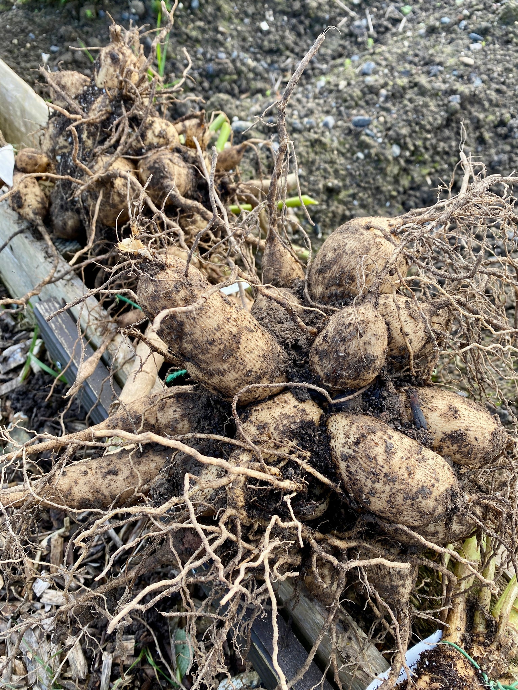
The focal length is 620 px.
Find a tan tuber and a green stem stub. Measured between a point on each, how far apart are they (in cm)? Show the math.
Tan tuber: pixel (349, 348), depth ≈ 38.6 cm
Green stem stub: pixel (280, 204), depth ≈ 61.8 cm
Offset across the image ≈ 14.8 cm
Depth offset = 61.8 - 38.6 = 23.2 cm
Distance = √(offset across the image² + depth offset²) = √(14.8² + 23.2²) = 27.5 cm
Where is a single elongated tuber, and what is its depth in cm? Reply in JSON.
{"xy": [210, 332], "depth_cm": 38.6}
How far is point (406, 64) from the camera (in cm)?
73.4
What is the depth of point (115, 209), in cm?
52.4
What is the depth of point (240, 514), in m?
0.384
